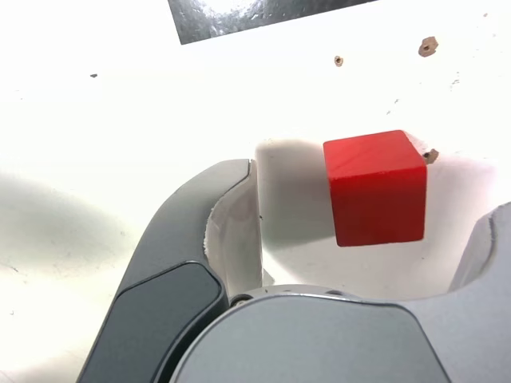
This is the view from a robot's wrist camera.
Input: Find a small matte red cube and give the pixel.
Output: [374, 188]
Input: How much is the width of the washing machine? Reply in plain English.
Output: I'd need a view that shows the washing machine, and this one doesn't.
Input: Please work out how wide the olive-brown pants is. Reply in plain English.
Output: I can't spot any olive-brown pants.
